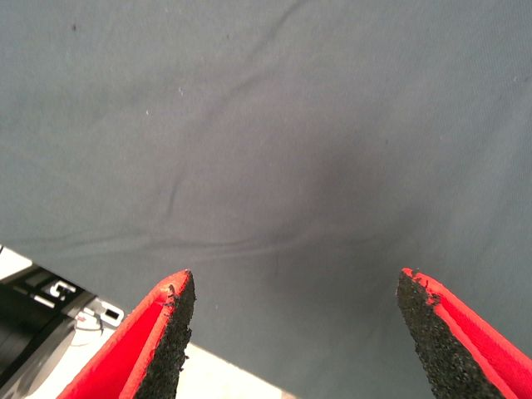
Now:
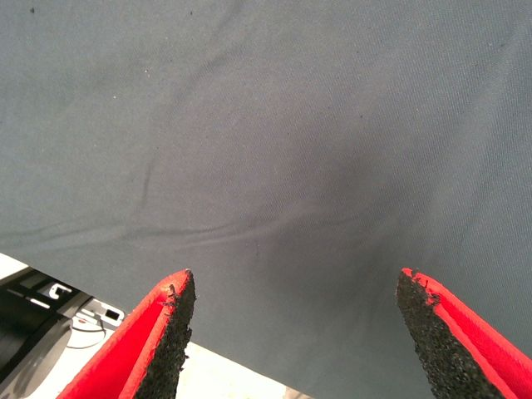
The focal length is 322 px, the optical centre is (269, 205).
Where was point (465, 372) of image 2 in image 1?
on the gripper
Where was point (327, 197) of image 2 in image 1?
[349, 217]
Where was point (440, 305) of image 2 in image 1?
on the gripper
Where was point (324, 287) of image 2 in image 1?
[340, 303]
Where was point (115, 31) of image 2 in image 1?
[153, 50]
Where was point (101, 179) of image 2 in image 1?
[129, 190]
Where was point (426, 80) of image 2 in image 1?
[450, 109]
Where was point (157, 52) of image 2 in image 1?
[192, 72]
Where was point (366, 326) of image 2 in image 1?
[378, 342]
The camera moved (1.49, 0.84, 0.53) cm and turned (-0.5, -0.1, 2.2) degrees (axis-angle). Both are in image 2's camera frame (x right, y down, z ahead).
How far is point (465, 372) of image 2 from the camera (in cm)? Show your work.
Match in image 1: it moves with the camera, so can't triangulate
Estimated depth ≈ 6.7 cm
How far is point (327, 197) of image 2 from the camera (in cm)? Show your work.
Match in image 1: (349, 217)
Lens distortion: small
Corrected for the turn = (349, 217) rotated by (0.5, 0.1, -2.2) degrees = (350, 211)
Shift in x = 350 - 327 = 23 px
Pixels from centre = 350 - 269 = 81 px
Depth = (focal length · move right - pixels from centre · move ahead) / shift = (322 · 1.49 - 81 · 0.53) / 23 = (479.78 - 42.93) / 23 = 436.85 / 23 = 19.0 cm
